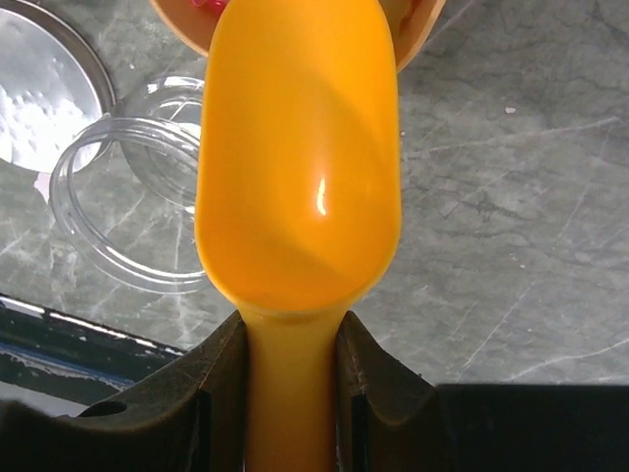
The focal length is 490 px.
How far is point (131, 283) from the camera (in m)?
0.323
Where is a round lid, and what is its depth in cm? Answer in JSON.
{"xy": [16, 69], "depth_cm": 22.0}
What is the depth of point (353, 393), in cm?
8.2
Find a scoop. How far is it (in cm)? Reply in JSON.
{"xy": [298, 207], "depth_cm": 11.9}
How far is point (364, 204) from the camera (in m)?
0.122
